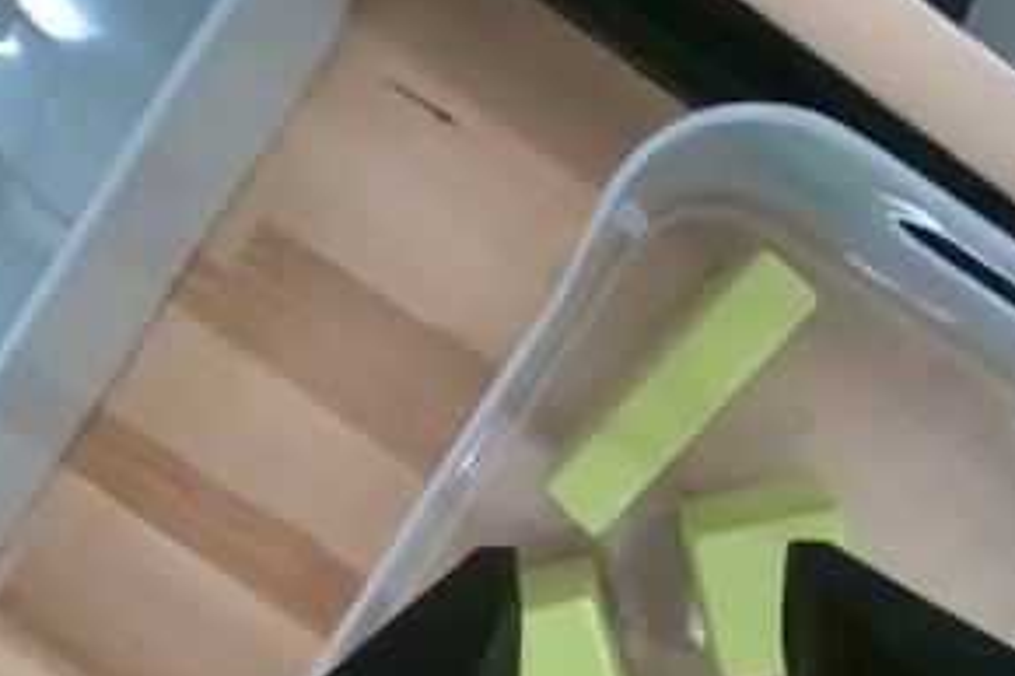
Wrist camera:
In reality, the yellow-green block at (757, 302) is 1.6 centimeters wide.
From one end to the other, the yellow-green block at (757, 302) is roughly 6.1 centimeters.
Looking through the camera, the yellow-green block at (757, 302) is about 20.9 centimeters away.
